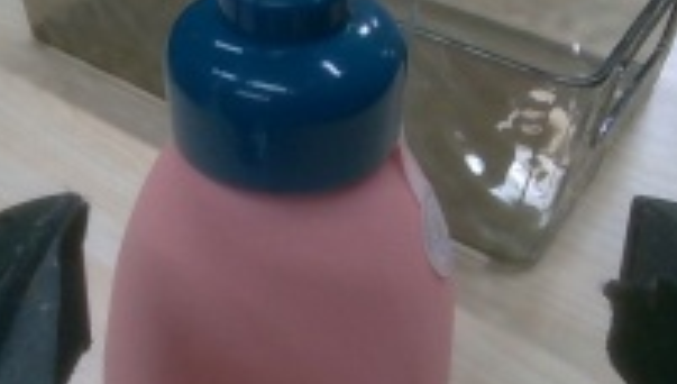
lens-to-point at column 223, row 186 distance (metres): 0.112
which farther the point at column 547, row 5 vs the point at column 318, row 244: point at column 547, row 5
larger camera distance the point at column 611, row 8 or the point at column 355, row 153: point at column 611, row 8
